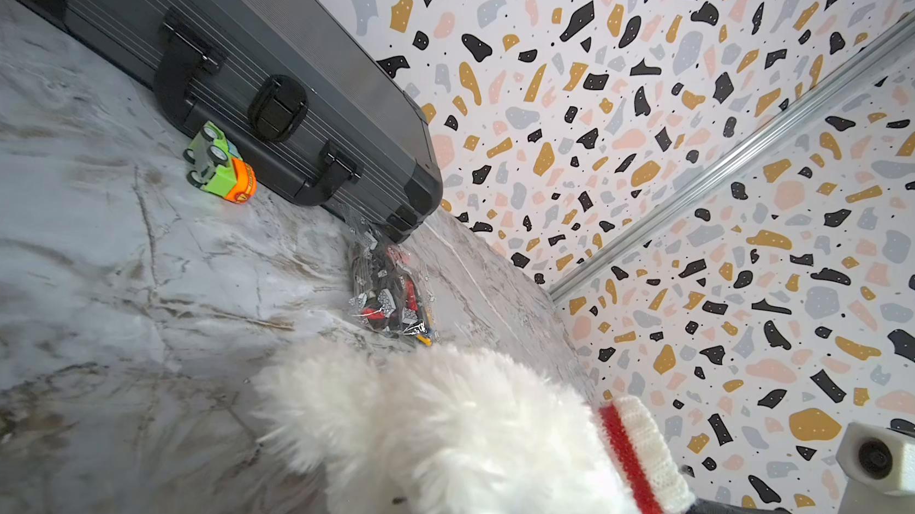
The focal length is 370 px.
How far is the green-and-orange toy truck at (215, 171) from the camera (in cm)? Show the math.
Actual span: about 4.0 cm
Endpoints: (199, 188), (237, 150)
Apparent span = sqrt((237 - 199)^2 + (188 - 150)^2) = 54 px
Depth = focal length * actual span / apparent span = 370 * 4.0 / 54 = 27.4 cm
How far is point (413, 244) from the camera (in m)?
0.495
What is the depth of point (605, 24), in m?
0.573
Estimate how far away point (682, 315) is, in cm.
81.6
